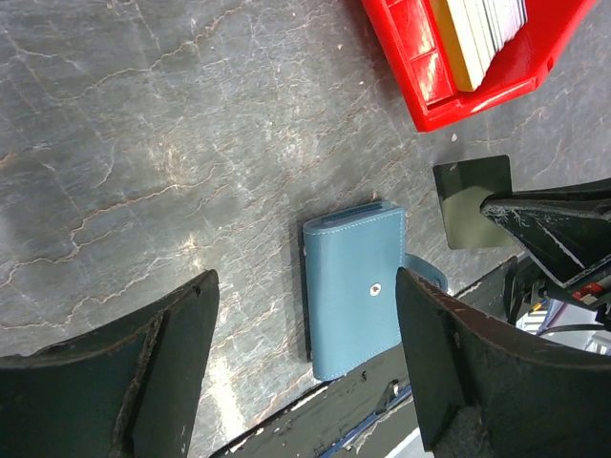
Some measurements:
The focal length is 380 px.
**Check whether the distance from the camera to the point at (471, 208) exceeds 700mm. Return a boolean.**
False

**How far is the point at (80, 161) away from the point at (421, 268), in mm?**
211mm.

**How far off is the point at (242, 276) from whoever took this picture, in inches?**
8.1in.

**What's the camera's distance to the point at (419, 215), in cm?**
29.5cm.

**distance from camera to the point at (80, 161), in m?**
0.148m.

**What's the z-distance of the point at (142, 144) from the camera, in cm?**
16.1cm.

